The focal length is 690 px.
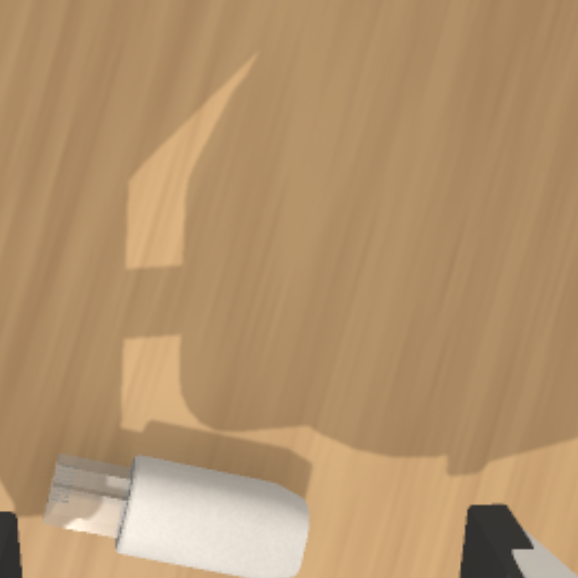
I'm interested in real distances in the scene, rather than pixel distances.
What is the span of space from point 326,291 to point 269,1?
0.207 feet

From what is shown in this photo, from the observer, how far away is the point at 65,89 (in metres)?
0.135

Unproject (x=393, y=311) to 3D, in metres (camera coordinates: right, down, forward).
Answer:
(0.022, 0.004, 0.156)

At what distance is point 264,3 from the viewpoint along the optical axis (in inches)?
5.64

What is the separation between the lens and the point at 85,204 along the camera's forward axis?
13.8cm

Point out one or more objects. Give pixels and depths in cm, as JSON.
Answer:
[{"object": "plug", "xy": [182, 514], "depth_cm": 13.5}]

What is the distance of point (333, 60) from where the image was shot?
0.485 feet

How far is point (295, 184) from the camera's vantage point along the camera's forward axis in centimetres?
14.9

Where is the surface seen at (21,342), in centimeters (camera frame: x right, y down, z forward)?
(-5.5, 1.1, 13.8)

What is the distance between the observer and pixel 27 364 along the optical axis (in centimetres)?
13.9

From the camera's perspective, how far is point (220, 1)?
0.141m

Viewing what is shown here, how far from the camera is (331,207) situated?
151 mm
